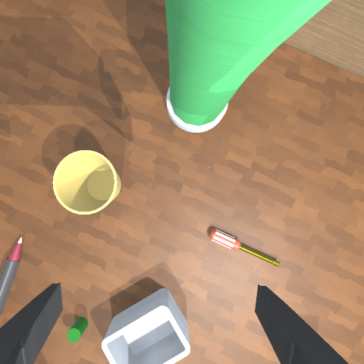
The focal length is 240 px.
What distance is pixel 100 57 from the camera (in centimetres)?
37.0

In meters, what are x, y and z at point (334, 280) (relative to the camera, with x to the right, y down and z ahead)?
(0.220, 0.142, 0.370)

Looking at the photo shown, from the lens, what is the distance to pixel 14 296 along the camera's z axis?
347 mm

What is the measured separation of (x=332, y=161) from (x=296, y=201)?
81 mm

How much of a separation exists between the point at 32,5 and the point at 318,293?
24.29 inches

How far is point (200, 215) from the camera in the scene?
0.366 metres

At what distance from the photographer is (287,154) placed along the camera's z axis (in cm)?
37.6

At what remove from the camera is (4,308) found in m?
0.345

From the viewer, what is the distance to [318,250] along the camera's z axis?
0.371 meters

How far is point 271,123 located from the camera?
37.7 cm

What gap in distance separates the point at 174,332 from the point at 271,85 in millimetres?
392

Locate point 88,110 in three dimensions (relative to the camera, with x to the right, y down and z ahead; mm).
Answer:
(-144, -110, 365)

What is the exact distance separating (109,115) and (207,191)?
18.9 cm

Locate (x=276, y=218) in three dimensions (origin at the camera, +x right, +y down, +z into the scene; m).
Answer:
(0.138, 0.054, 0.371)

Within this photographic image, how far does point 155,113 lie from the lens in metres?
0.370

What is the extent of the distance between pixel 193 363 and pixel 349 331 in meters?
0.229

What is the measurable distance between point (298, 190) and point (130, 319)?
0.296m

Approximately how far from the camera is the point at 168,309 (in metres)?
0.301
